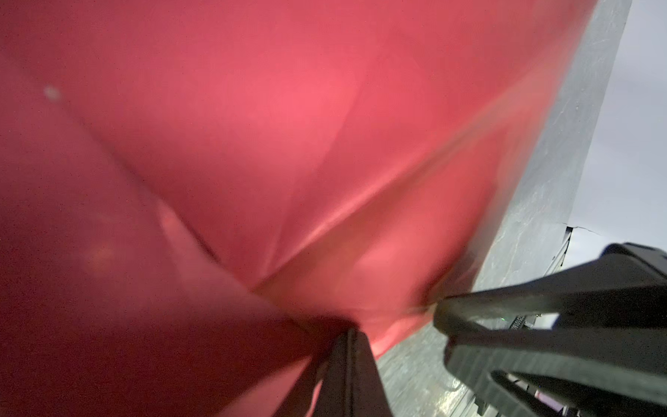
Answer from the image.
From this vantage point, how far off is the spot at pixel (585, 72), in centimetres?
Approximately 24.8 centimetres.
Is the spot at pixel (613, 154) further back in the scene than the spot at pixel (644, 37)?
Yes.
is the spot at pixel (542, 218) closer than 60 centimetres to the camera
Yes.
